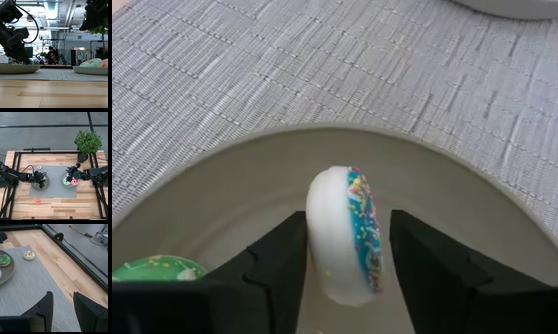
(1) How far ahead along the tool axis is the grey round plate located at (463, 204) from the TCP?
1. 21.2 centimetres
2. 2.6 centimetres
3. 5.2 centimetres
4. 10.5 centimetres
Solution: 2.
(2) Test item: indicate whether the grey round plate located at (463, 204) is located left or right of the gripper.
1. left
2. right
Solution: 2.
